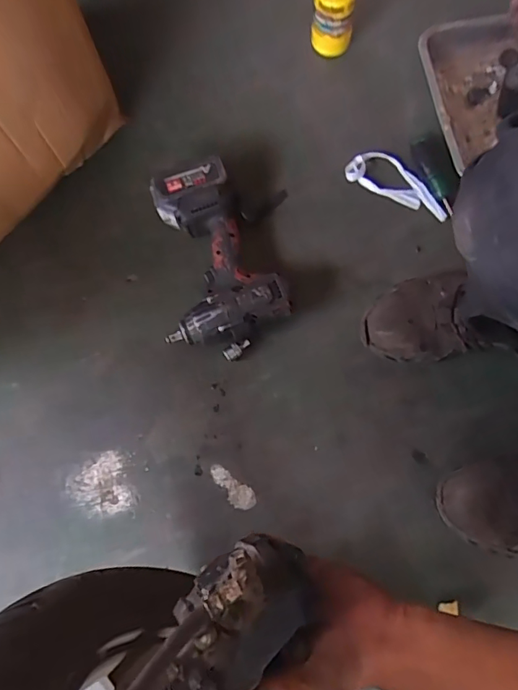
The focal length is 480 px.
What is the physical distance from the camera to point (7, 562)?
619mm

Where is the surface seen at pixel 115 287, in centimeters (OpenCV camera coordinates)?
(-21.6, -8.6, 72.6)

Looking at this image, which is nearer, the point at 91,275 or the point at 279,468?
the point at 279,468

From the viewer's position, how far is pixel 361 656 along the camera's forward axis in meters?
0.333

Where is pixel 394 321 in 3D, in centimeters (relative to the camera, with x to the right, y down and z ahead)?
(18.0, -3.1, 63.8)

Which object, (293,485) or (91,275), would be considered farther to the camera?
(91,275)

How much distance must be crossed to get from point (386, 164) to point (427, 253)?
162 mm

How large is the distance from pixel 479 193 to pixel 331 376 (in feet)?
1.326

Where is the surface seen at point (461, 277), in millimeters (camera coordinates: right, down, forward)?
(270, -89, 639)

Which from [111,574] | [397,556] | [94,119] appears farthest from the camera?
[94,119]

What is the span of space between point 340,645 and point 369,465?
324 millimetres

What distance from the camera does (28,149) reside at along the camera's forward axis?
0.634 m

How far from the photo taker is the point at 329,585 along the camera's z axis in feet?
1.213

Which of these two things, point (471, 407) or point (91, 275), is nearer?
point (471, 407)

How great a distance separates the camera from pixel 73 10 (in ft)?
1.908

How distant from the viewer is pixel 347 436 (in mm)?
657

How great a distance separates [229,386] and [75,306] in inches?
10.37

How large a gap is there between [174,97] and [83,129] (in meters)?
0.291

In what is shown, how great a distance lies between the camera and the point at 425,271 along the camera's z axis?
69.2 centimetres

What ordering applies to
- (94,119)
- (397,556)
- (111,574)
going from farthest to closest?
(94,119), (397,556), (111,574)

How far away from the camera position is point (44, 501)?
0.649 metres

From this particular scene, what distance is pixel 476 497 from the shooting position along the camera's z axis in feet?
1.866

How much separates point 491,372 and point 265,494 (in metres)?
0.344
